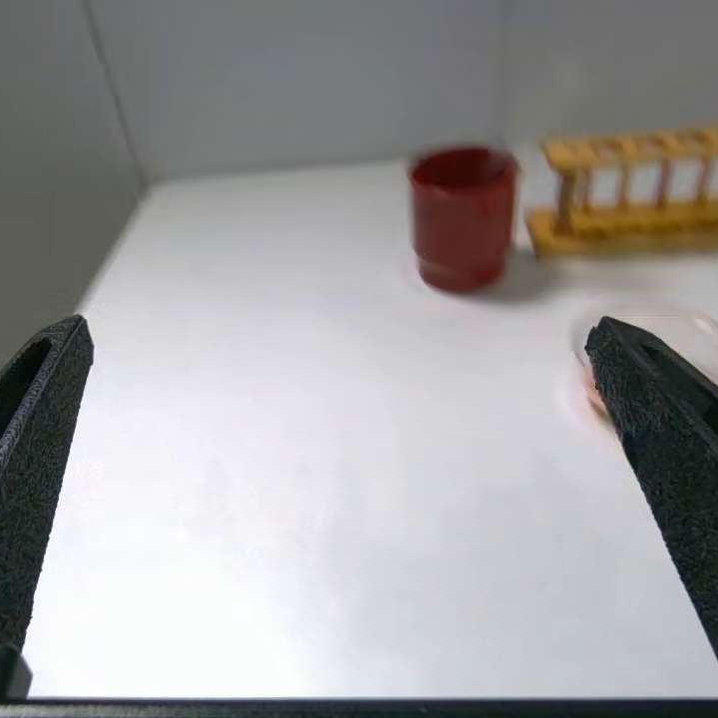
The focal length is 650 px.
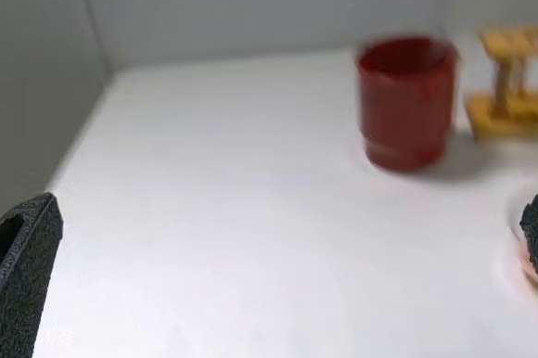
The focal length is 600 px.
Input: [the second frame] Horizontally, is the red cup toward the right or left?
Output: right
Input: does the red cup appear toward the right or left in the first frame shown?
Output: right
